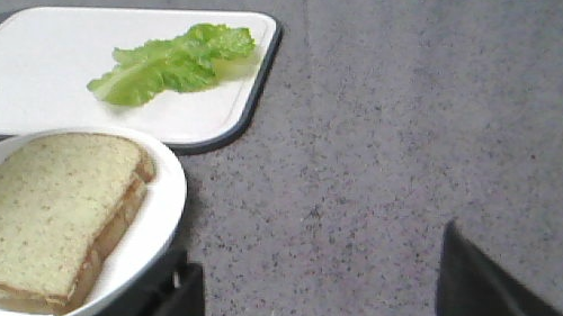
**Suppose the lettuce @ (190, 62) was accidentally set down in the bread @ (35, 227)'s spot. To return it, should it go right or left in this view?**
Right.

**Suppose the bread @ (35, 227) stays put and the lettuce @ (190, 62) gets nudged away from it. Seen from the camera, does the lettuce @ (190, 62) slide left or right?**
Right.

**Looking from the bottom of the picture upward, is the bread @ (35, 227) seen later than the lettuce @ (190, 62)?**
No.

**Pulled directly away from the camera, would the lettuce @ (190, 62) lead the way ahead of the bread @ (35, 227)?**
Yes.

